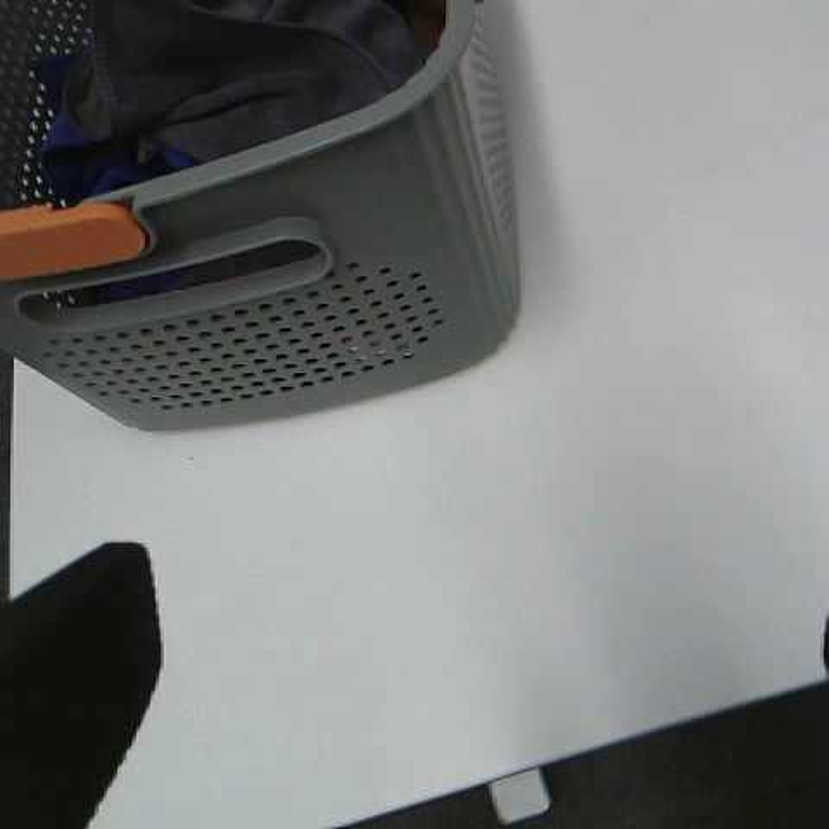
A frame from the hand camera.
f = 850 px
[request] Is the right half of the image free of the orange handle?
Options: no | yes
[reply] yes
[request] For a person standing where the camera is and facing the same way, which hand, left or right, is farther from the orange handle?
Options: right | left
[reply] right
